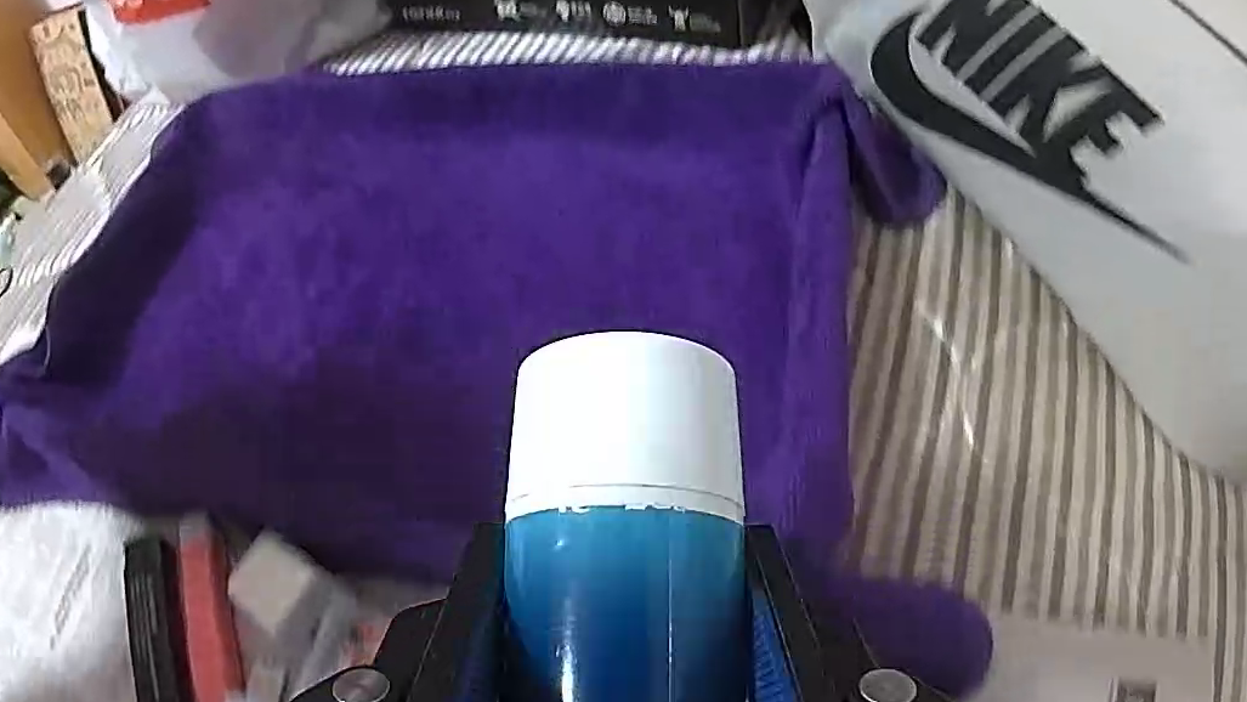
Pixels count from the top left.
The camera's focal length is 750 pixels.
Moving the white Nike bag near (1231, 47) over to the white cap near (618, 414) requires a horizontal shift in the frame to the left.
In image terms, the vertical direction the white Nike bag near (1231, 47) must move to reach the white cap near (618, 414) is down.
